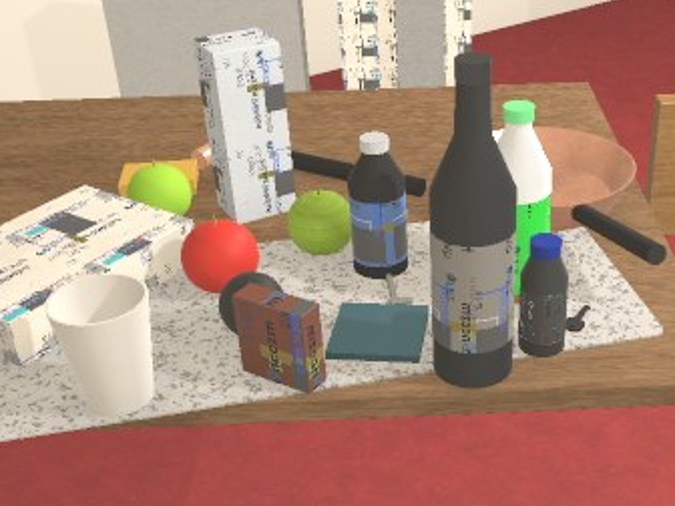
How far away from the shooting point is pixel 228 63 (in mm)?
1147

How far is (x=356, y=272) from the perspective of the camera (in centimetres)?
111.4

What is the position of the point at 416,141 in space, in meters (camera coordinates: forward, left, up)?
(1.430, -0.114, 0.159)

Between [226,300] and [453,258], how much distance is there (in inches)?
9.77

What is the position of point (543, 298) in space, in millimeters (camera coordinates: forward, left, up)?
(914, -191, -42)

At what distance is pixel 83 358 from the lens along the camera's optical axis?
34.59 inches

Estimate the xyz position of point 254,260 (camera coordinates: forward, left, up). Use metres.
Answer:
(1.072, 0.087, -0.008)

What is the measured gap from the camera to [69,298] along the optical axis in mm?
921

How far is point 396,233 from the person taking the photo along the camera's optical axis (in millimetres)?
1077

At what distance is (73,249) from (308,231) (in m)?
0.248

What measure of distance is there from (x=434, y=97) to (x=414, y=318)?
25.68 inches

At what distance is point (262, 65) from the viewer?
1.165m

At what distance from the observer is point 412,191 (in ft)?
4.140

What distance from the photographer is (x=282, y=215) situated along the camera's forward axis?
125.3 centimetres

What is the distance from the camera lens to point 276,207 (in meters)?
1.251
